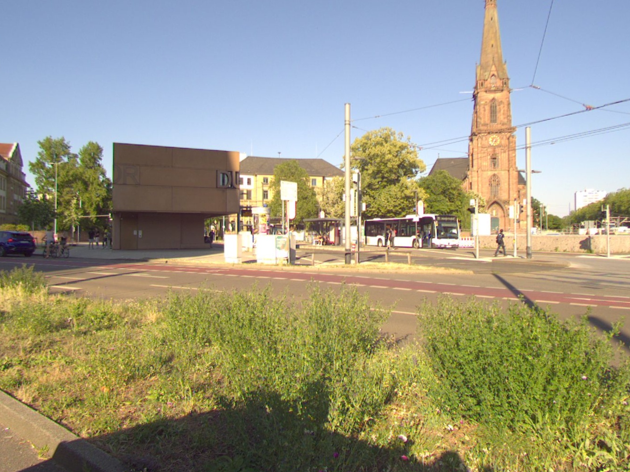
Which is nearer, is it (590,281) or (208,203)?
(590,281)

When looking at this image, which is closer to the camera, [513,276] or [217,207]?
[513,276]

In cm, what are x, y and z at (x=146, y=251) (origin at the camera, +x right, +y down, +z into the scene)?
(-1309, 115, 3671)

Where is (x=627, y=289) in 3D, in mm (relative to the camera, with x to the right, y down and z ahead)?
(8519, 1414, 12880)

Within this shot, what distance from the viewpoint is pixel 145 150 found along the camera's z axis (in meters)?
33.8

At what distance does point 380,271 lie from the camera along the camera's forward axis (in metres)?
16.9

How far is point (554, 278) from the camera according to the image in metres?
16.2

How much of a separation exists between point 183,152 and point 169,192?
3.15 meters

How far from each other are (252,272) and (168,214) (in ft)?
64.3

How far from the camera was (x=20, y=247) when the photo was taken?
95.8 ft

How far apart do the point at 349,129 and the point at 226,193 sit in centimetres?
1720

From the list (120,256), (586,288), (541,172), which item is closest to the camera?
(586,288)

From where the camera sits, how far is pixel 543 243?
4025 cm

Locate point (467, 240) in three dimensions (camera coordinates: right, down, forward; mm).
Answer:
(16447, 504, 50737)

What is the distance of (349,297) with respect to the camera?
36.0ft

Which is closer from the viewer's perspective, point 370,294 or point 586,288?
point 370,294

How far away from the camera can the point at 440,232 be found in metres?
39.6

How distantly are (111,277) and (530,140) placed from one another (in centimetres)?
2222

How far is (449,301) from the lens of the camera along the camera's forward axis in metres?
10.4

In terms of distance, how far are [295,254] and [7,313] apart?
1326 cm

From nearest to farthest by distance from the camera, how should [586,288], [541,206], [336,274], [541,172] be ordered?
[586,288] → [336,274] → [541,172] → [541,206]

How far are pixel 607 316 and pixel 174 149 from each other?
3132 cm

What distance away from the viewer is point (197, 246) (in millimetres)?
38769
